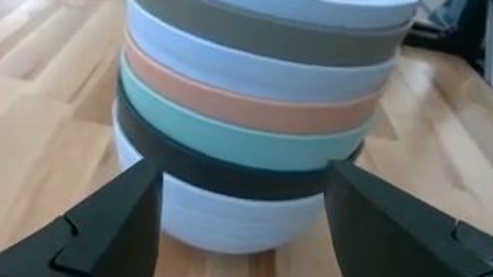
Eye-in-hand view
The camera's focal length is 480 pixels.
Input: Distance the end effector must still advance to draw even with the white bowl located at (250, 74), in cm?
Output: 8.6
